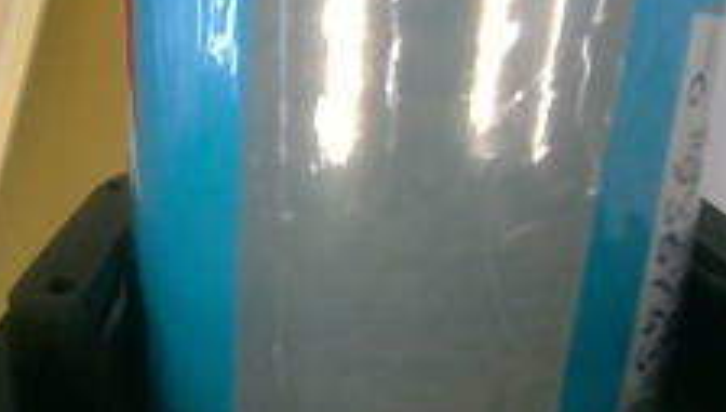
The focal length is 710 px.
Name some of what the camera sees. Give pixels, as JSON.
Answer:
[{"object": "tube", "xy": [419, 186]}]

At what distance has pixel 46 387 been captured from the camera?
6.8 cm

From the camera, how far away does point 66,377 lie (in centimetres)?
6.7

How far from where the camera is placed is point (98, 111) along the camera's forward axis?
231 millimetres

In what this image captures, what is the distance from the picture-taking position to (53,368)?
2.64 inches

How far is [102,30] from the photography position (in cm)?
21.6

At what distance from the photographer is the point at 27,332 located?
0.066 m

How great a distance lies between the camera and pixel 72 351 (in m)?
0.067
